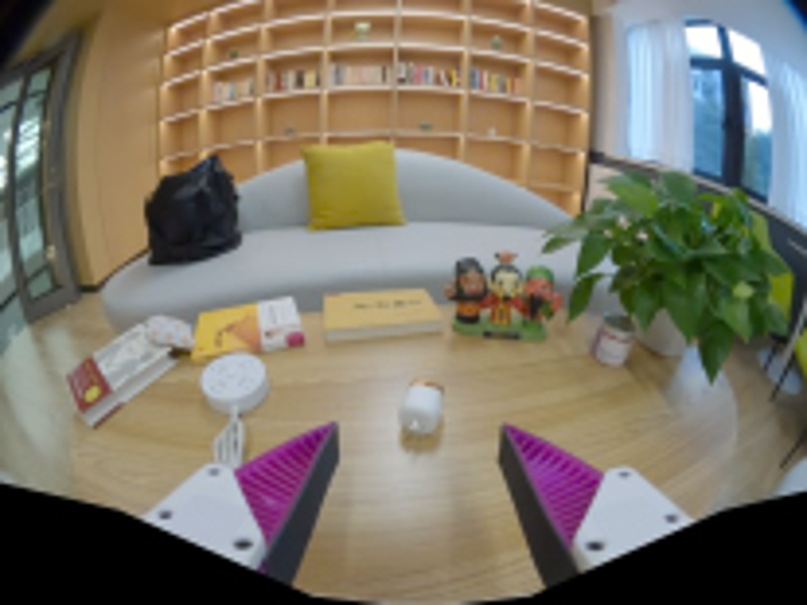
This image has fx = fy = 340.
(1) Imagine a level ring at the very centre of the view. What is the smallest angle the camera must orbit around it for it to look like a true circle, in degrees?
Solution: 61°
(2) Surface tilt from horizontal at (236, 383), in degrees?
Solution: 2°
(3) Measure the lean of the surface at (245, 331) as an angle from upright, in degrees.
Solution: 89°
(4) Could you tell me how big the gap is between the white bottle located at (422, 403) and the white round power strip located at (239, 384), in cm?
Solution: 17.7 centimetres
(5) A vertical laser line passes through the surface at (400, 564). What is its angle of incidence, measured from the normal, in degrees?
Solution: 0°
